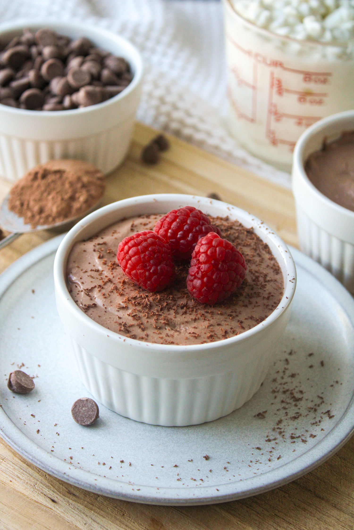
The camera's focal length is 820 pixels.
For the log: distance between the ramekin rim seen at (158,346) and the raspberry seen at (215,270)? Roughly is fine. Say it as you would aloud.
four centimetres
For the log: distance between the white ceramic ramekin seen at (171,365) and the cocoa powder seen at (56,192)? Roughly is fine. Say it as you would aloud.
fifteen centimetres
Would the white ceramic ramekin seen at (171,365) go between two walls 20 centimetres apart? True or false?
true
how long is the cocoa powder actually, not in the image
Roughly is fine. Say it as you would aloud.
five centimetres
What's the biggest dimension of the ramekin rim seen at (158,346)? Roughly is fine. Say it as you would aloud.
nine centimetres
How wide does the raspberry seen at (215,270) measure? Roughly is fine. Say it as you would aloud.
two centimetres
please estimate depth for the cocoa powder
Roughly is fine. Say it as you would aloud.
forty centimetres
